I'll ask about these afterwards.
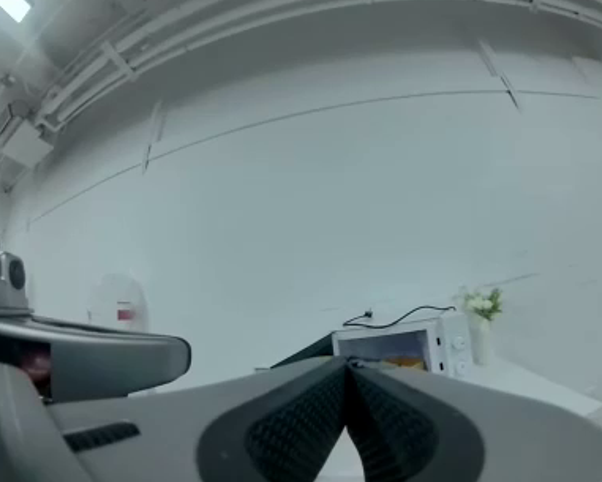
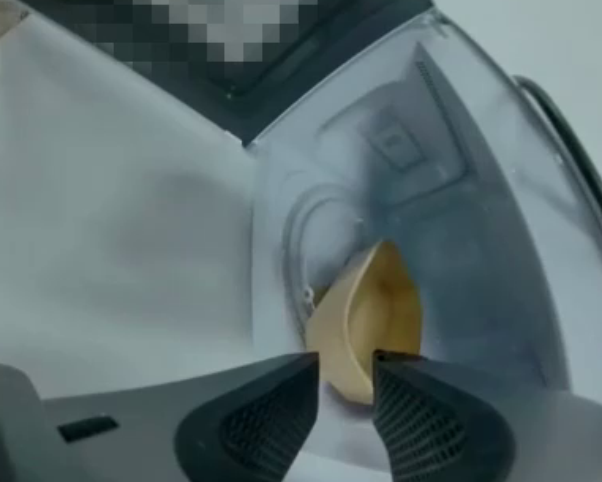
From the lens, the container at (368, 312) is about 0.301 m away.
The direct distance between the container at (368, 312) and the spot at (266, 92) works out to 0.289 m.
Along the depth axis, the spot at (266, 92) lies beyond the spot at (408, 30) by 0.074 m.
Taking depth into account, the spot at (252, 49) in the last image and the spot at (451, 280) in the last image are 0.429 m apart.
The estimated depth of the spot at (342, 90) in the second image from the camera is 0.215 m.
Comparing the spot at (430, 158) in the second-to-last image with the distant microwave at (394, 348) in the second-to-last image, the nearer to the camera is the distant microwave at (394, 348) in the second-to-last image.
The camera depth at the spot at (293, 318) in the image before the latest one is 1.169 m.
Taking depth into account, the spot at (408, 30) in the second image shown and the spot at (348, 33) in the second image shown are 0.053 m apart.
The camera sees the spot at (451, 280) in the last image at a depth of 0.354 m.
